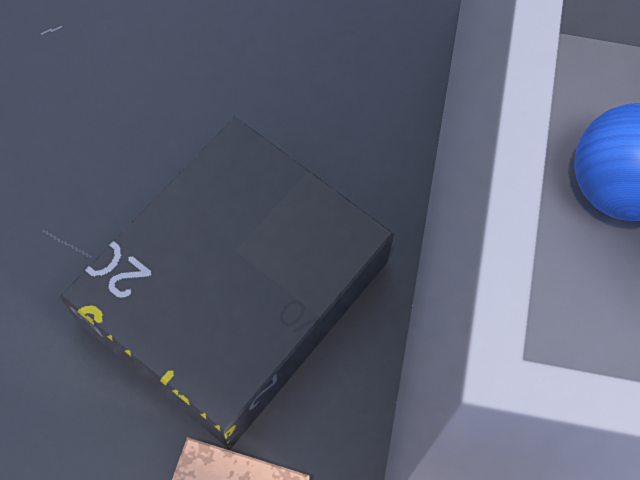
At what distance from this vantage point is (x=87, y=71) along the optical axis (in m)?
0.365

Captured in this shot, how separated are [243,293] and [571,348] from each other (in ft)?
0.367

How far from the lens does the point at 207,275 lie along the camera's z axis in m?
0.307

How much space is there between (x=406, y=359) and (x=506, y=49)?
0.151 metres

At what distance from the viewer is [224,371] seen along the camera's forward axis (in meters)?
0.295

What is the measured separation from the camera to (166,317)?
30.1cm

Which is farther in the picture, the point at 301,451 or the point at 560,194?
the point at 560,194

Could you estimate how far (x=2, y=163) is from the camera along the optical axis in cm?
35.0

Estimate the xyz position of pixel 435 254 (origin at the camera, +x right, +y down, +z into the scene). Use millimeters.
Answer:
(32, 4, 266)

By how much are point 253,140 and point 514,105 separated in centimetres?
16.7

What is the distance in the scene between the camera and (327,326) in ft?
1.048

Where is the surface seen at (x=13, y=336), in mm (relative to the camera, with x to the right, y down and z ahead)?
(-103, 32, 326)

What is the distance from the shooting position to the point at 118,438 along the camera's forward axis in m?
0.314

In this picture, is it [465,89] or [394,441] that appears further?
[394,441]

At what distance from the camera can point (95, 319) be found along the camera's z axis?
0.985 ft

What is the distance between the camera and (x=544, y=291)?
33.3 cm

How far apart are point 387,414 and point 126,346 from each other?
0.088 m

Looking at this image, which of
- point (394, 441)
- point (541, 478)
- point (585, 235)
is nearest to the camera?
point (541, 478)

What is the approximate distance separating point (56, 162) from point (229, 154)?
0.232 feet

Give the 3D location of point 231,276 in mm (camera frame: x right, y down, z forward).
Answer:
(-28, 12, 307)

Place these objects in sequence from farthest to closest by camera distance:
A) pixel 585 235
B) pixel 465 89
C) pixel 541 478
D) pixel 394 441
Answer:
pixel 585 235 > pixel 394 441 > pixel 465 89 > pixel 541 478

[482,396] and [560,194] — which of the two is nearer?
[482,396]

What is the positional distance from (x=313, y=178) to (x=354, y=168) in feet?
0.118
